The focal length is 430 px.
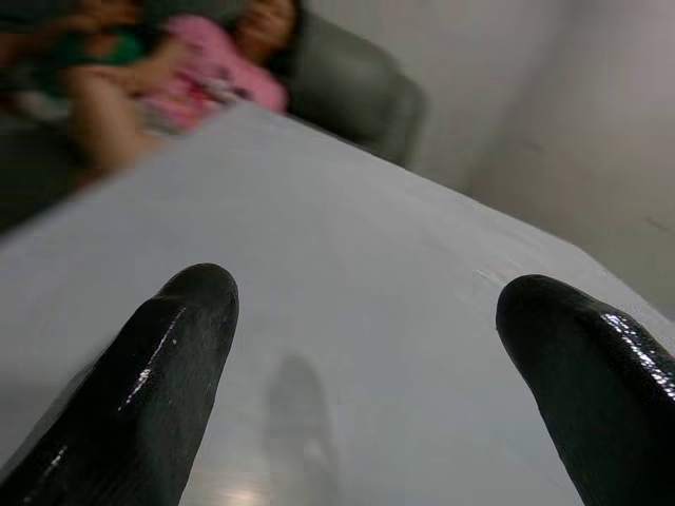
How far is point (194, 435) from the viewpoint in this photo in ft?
0.25

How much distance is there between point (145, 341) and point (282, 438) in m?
0.10

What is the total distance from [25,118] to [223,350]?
3.729 feet

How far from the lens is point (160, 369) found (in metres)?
0.06

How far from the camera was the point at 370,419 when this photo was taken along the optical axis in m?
0.18

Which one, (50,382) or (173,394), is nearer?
(173,394)

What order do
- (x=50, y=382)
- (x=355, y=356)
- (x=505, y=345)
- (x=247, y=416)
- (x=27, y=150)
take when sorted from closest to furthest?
1. (x=505, y=345)
2. (x=50, y=382)
3. (x=247, y=416)
4. (x=355, y=356)
5. (x=27, y=150)

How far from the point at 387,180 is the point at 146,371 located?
635 mm

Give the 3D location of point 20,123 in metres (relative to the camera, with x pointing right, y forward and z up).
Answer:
(-0.700, 0.925, 0.283)

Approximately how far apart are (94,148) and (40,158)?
15.1cm

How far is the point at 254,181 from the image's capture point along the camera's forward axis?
1.265 ft

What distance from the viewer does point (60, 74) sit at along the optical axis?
3.205 feet

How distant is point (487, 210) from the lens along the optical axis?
2.534 ft

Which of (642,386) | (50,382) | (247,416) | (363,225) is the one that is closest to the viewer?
(642,386)

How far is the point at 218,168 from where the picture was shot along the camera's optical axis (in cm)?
37.6

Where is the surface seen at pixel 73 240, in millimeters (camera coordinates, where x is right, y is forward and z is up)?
(-124, 196, 6)

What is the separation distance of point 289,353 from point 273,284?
0.06m

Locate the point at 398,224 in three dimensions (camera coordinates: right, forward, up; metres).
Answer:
(0.062, 0.471, 0.032)

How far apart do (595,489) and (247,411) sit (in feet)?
0.39

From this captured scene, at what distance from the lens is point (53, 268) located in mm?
175

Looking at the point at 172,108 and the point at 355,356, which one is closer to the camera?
the point at 355,356

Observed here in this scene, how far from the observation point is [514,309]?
95 mm

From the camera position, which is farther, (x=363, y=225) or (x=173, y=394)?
(x=363, y=225)
